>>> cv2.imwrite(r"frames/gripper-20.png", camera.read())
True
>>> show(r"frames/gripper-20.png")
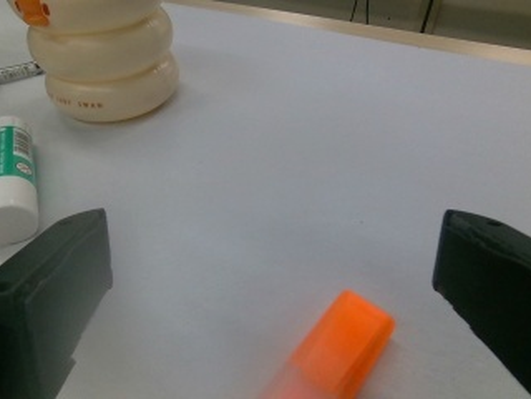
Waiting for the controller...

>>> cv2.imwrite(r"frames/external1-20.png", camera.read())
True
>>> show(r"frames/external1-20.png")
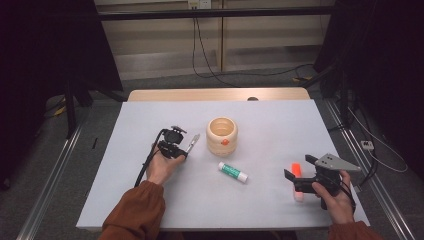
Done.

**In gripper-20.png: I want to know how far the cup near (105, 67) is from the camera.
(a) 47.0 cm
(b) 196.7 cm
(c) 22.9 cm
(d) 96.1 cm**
c

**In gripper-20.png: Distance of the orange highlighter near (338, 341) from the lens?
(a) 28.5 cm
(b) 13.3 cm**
b

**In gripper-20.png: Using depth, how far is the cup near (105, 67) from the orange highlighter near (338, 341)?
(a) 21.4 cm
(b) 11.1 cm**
a

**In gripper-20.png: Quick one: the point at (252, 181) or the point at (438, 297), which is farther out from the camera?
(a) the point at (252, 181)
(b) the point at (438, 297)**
a

